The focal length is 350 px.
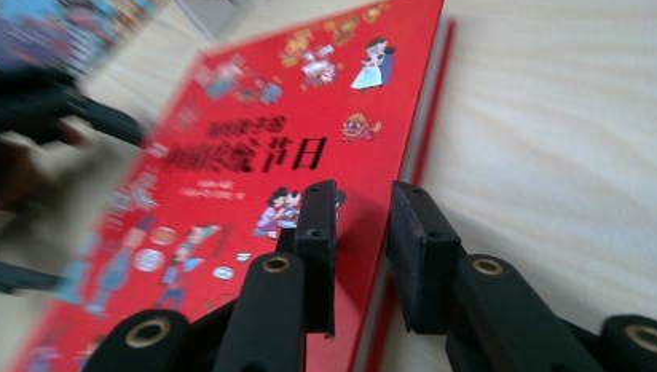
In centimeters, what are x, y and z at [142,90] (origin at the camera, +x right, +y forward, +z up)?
(-14.6, 27.1, 7.5)

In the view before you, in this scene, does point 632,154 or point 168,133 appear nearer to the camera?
point 632,154

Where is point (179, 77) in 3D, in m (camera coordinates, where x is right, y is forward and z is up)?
(-0.110, 0.254, 0.080)

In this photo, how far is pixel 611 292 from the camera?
9.1 centimetres

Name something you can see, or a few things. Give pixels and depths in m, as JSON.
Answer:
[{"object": "red book", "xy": [254, 160], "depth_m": 0.162}]

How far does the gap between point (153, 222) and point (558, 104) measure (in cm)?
18.0

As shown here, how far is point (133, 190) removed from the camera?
191 millimetres

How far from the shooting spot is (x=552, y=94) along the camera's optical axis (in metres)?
0.125

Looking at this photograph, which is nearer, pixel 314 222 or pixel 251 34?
pixel 314 222

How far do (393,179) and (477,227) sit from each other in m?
0.034

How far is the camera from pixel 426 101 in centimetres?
14.4

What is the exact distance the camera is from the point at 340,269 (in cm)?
9.6

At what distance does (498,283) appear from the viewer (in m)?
0.062

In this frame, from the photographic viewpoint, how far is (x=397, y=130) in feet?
0.394

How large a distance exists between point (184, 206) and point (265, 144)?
0.162 feet

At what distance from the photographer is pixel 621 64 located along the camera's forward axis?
120 mm

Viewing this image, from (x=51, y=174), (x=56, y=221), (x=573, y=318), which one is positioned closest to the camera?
(x=573, y=318)

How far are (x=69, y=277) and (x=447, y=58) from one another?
21.4 centimetres
